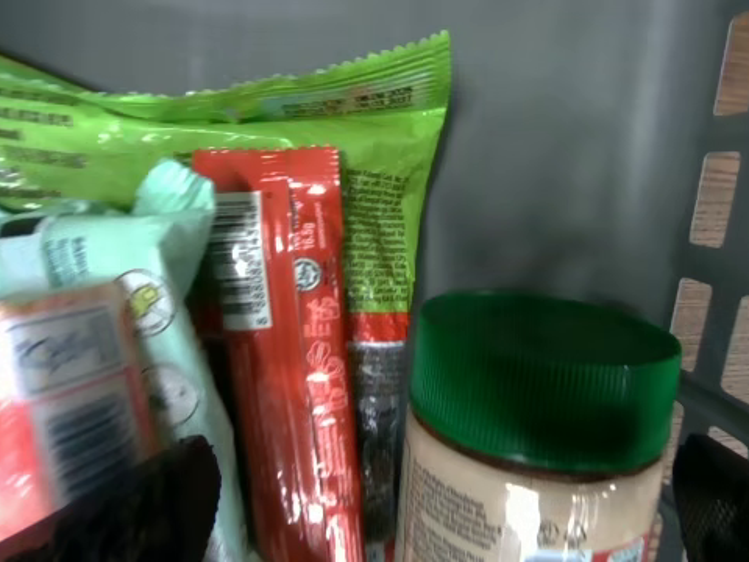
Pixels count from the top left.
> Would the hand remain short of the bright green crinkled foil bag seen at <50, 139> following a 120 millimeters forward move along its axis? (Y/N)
N.
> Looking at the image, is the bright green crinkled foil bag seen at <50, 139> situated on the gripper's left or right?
Left.
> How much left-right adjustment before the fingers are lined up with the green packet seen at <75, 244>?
7 centimeters left.
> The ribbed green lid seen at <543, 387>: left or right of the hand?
Right.
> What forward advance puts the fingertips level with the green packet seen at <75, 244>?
2 centimeters.
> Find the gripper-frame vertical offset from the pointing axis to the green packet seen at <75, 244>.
4 centimeters up.
